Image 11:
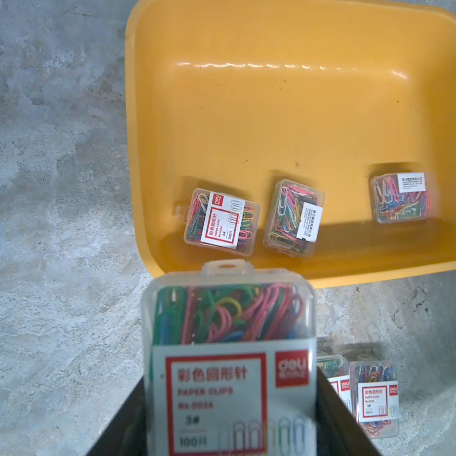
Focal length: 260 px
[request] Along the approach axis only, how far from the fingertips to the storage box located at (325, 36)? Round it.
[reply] 27 cm
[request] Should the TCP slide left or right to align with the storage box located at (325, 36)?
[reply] right
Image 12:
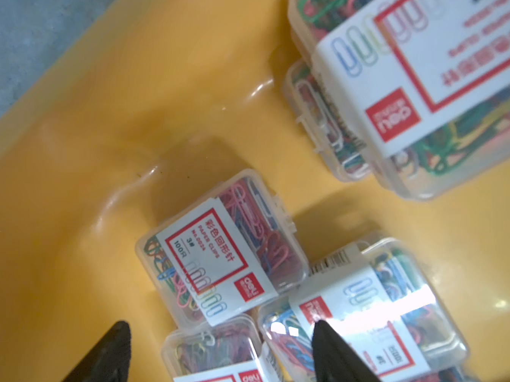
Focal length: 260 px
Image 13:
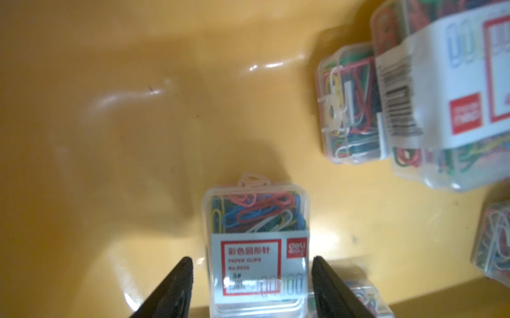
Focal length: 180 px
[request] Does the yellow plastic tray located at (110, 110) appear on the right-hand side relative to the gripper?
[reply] no
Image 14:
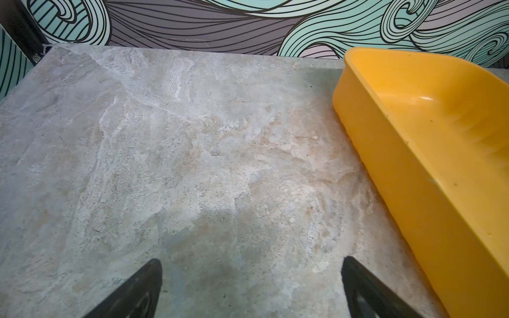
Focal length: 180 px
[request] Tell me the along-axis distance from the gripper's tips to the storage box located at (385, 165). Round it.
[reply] 10 cm
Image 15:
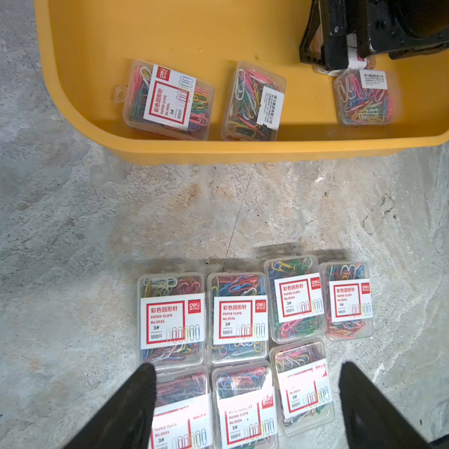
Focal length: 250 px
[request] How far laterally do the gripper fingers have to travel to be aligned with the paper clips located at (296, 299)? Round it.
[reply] right: 4 cm
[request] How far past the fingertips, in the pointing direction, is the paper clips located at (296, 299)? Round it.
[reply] 11 cm
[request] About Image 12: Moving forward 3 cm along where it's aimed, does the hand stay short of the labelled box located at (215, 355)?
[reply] no
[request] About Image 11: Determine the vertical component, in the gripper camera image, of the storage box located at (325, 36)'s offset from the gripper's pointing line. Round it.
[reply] up: 14 cm
